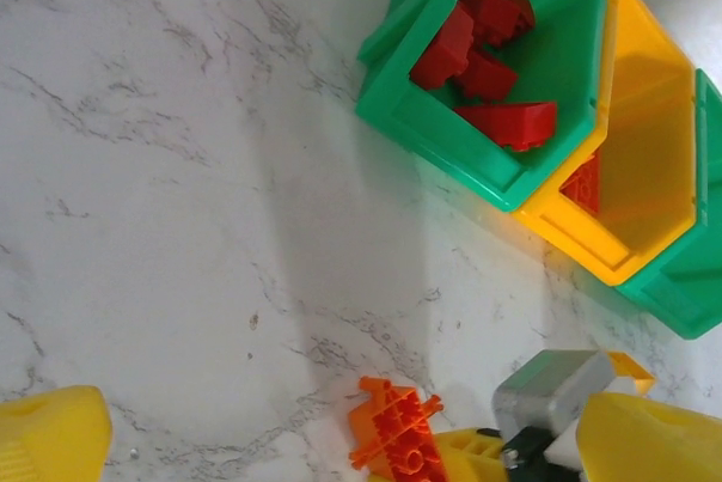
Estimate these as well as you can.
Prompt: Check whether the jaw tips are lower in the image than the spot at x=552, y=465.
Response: No.

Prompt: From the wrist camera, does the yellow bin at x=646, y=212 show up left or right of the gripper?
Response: From what I can see, right.

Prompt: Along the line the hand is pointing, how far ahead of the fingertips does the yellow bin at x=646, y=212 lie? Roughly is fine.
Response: Looks like 10 in.

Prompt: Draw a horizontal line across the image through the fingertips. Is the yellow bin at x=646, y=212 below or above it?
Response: In the image, the yellow bin at x=646, y=212 is above the fingertips.

